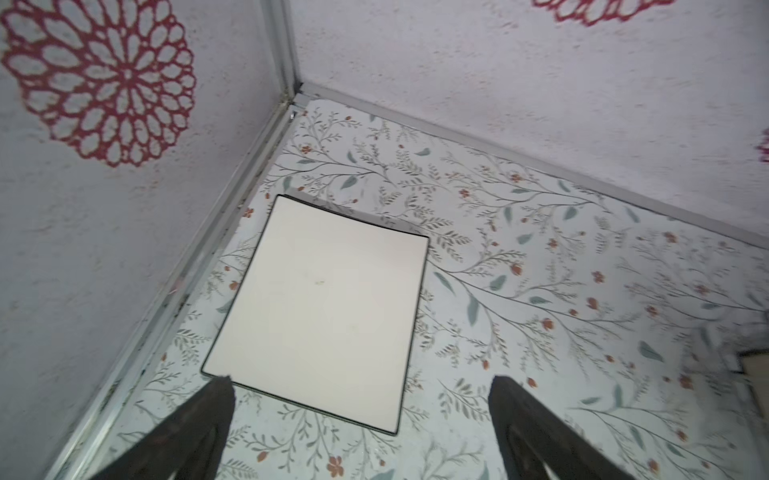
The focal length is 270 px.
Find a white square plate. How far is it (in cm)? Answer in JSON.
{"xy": [329, 307], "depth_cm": 33.1}
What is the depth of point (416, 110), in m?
0.485
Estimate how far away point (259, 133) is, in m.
0.498
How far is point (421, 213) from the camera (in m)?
0.406
